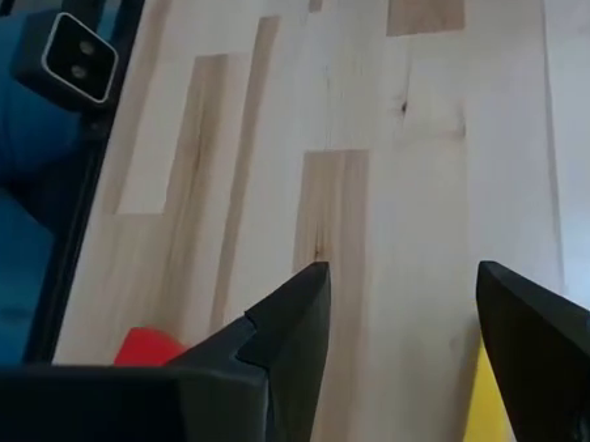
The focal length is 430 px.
Operator check: the yellow block left or right of TCP? Answer in a sentence.
Answer:
For the yellow block, it's right.
In the end effector's frame, what's the up/down move from the current aim to the yellow block? Round it. Answer in a sentence.
Answer:
Move 8 cm down.
Is the yellow block beyond where the jaws end up after a 7 cm advance along their pointing direction? Reply YES or NO.
Answer:
NO.
